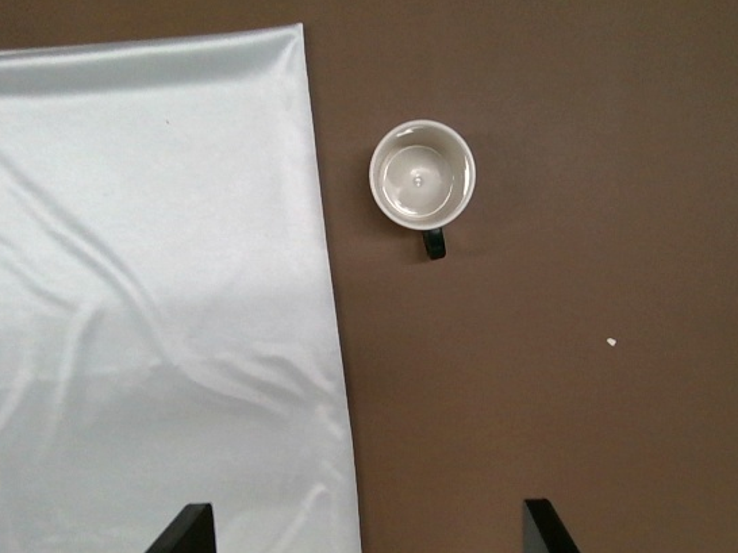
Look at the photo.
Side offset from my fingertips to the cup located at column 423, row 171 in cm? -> I'd say 3.5 cm right.
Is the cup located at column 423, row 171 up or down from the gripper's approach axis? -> Move the gripper up.
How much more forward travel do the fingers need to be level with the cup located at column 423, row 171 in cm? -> The cup located at column 423, row 171 is 40.3 cm ahead.
